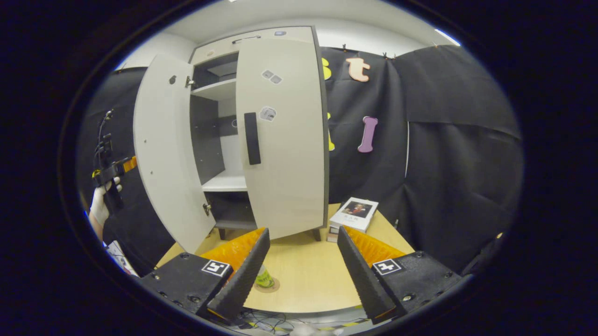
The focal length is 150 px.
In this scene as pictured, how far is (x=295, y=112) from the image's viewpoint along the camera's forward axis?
0.41 meters

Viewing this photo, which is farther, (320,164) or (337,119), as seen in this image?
(337,119)

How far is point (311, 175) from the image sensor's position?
48.6cm

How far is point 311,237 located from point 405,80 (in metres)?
1.37

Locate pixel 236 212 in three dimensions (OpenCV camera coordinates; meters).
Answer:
(-0.321, 0.235, 0.687)

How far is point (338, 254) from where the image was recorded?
0.53 meters

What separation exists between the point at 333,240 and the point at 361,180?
626 mm

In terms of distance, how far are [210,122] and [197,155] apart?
0.20 metres

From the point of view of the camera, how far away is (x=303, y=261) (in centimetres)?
51.8

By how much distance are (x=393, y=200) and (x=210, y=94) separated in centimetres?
151.2

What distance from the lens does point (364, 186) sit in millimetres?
1095

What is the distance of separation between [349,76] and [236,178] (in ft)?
3.46

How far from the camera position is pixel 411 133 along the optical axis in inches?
34.01

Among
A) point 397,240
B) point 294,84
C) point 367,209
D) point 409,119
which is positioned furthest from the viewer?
point 409,119

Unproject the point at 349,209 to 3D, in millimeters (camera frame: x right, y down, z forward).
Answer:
(257, 220, 714)

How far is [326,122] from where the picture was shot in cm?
43.3

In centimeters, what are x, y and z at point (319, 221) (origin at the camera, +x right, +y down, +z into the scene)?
(7.8, 22.6, 55.8)

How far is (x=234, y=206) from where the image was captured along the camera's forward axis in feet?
2.40

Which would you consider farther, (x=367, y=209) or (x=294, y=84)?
(x=367, y=209)

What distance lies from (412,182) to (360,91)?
89.0 cm

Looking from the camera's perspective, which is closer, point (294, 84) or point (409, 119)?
point (294, 84)

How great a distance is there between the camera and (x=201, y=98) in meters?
0.46

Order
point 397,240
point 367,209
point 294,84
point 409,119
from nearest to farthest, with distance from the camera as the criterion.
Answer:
point 294,84 < point 397,240 < point 367,209 < point 409,119
